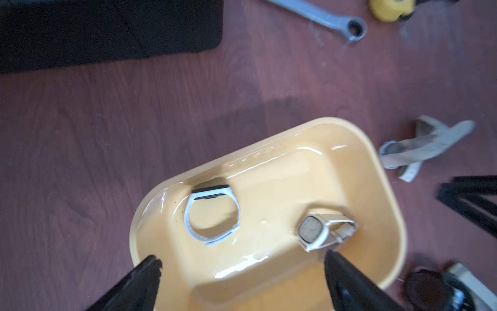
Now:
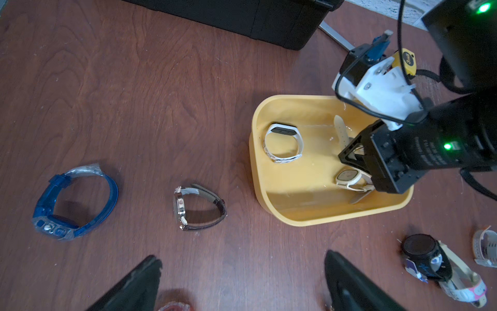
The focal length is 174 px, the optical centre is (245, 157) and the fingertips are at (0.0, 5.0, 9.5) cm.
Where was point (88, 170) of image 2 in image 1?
out of view
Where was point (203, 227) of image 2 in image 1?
out of view
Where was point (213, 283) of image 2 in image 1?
out of view
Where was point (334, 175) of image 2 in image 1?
[294, 224]
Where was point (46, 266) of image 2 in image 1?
out of view
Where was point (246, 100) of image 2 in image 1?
[153, 163]
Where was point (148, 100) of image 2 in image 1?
[23, 217]
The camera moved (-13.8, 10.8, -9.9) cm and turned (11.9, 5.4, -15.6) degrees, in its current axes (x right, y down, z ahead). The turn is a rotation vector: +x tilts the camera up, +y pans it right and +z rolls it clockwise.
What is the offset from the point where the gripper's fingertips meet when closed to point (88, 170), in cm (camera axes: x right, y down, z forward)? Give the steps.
Same point in image 1: out of view, so can't triangulate
Estimated depth ~ 20.5 cm
Right of the camera ~ -18.6 cm
Down from the camera ~ 1.3 cm
From the fingertips = (right, down, depth) - fingertips = (-18.6, 1.3, 20.5) - (0.0, 5.0, 9.5) = (-18.6, -3.7, 11.0) cm
Between the fingers? no
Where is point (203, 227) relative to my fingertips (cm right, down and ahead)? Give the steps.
Same point in image 1: out of view, so can't triangulate
Estimated depth ~ 21.4 cm
Right of the camera ~ -5.2 cm
Down from the camera ~ 8.0 cm
From the fingertips = (right, down, depth) - fingertips = (-5.2, 8.0, 21.4) - (0.0, 5.0, 9.5) = (-5.2, 3.0, 11.9) cm
Between the fingers? no
